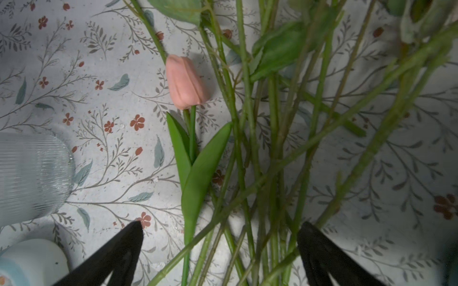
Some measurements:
**Question:** How wide must the gripper open to fit around the tulip @ x=186, y=87? Answer in a sentence.
**Answer:** A gripper closing on the tulip @ x=186, y=87 needs an opening of about 2.7 cm.

**Question:** From end to end, how long is the tulip @ x=186, y=87? Answer in a sentence.
**Answer:** The estimated length of the tulip @ x=186, y=87 is 4.6 cm.

